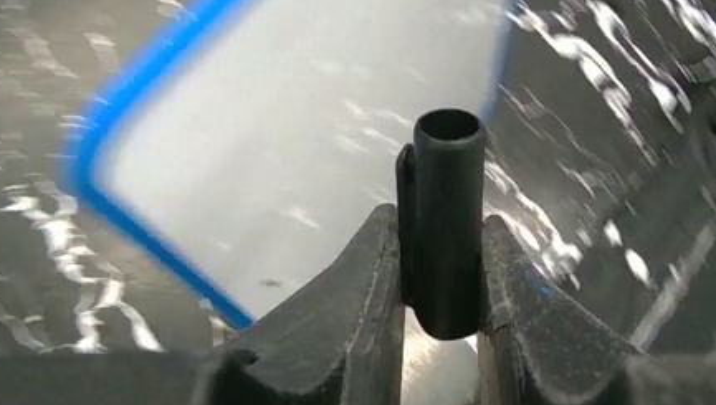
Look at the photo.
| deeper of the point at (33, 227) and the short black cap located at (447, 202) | point at (33, 227) |
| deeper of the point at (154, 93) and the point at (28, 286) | point at (28, 286) |
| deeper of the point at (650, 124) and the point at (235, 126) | point at (650, 124) |
